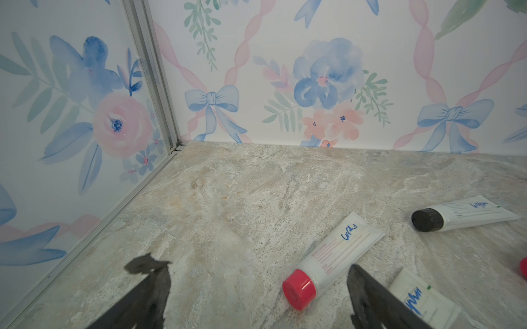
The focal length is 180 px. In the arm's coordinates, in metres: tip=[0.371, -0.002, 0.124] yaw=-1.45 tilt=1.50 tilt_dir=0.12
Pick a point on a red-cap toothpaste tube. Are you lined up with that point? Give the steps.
Red-cap toothpaste tube: at (333, 256)
Going straight down, the gripper lands: below the picture
Offset right in the picture: about 0.077 m
Offset up in the picture: about 0.067 m
Picture right, in the arm's axes = (cos(yaw), sin(yaw)) = (cos(-1.45), sin(-1.45)) = (0.121, -0.993)
Picture up, in the arm's axes = (-sin(yaw), cos(yaw)) = (0.993, 0.121)
Move = offset right * picture right + offset up * picture up = 0.077 * (0.121, -0.993) + 0.067 * (0.993, 0.121) = (0.076, -0.068) m
Target = tip + move = (0.371, -0.002) + (0.076, -0.068) = (0.447, -0.070) m
Length of the move = sqrt(0.076^2 + (-0.068)^2) = 0.102 m
Lined up (within 0.02 m)? 0.102 >= 0.02, so no
